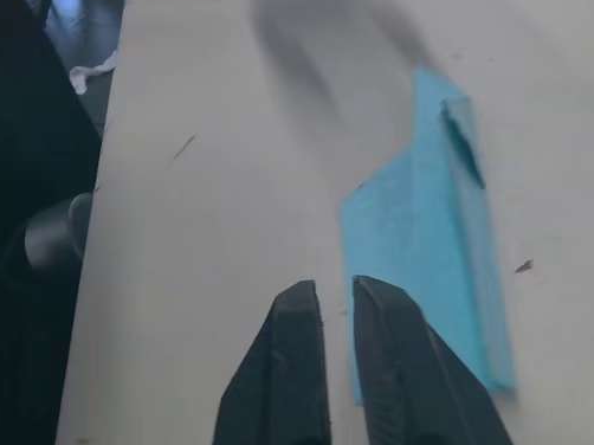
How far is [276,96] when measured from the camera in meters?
0.23

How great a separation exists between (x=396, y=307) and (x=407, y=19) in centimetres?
21.3

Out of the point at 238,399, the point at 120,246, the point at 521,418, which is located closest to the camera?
the point at 238,399

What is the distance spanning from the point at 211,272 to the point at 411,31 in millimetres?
163

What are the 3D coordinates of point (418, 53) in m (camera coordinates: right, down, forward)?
(0.060, -0.083, 0.231)

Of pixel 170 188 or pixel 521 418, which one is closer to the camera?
pixel 521 418

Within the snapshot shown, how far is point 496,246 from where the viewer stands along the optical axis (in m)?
0.16

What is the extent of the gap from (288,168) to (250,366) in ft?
0.46

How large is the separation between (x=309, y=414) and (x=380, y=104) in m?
0.17

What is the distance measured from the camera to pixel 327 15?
0.857 ft

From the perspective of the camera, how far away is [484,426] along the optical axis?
6.1cm

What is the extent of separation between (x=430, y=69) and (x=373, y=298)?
171 mm

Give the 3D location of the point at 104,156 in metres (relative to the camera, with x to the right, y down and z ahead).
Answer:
(-0.094, -0.032, 0.226)

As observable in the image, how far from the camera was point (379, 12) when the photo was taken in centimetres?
25.5

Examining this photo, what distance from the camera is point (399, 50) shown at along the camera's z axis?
0.23 m

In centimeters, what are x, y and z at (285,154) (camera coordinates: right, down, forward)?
(-0.5, -3.0, 20.5)

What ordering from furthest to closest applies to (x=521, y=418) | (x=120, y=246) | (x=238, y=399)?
(x=120, y=246)
(x=521, y=418)
(x=238, y=399)

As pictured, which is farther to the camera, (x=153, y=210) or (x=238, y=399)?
(x=153, y=210)

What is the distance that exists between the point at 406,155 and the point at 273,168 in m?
0.06

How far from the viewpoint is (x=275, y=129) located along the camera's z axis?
0.21 metres

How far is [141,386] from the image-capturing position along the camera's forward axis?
15.2 cm

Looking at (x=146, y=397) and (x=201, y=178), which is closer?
(x=146, y=397)

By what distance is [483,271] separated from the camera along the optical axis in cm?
15.2
